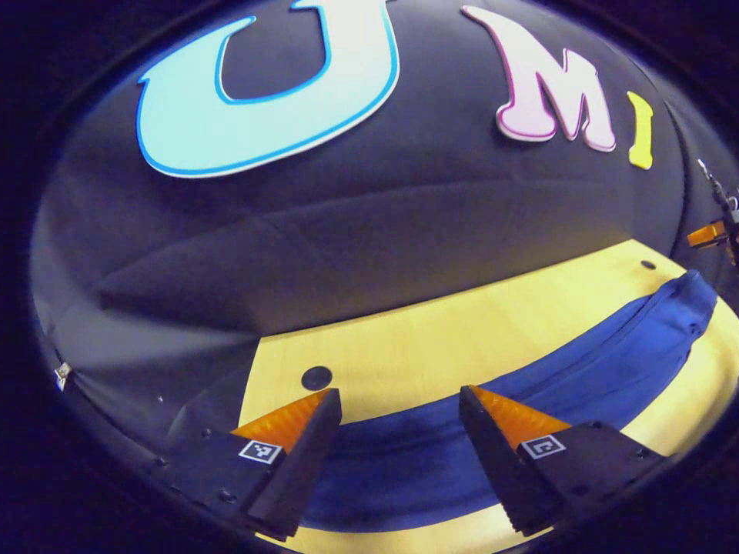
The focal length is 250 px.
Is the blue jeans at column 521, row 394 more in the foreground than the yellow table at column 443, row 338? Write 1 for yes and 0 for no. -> 1
